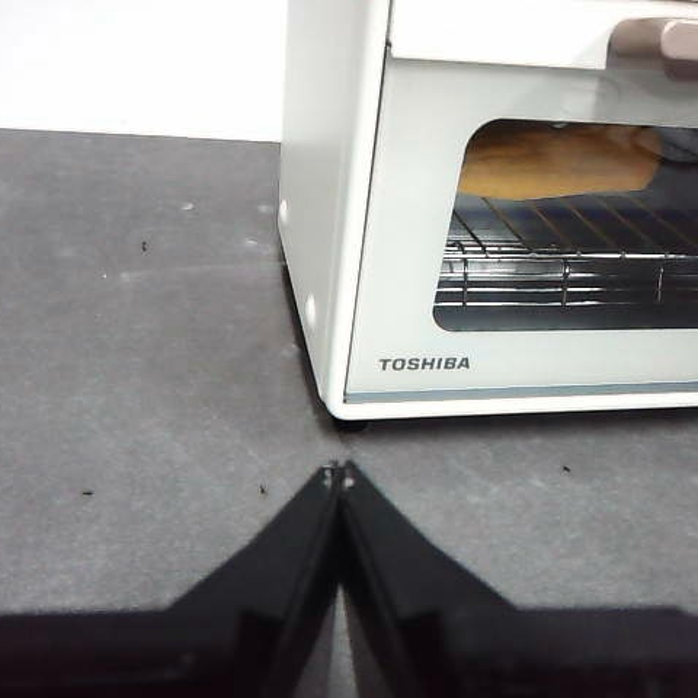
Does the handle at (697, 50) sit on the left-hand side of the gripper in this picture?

no

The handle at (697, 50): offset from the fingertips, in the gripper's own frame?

105 millimeters to the right, then 86 millimeters up, then 110 millimeters forward

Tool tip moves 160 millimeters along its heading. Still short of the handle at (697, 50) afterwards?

no

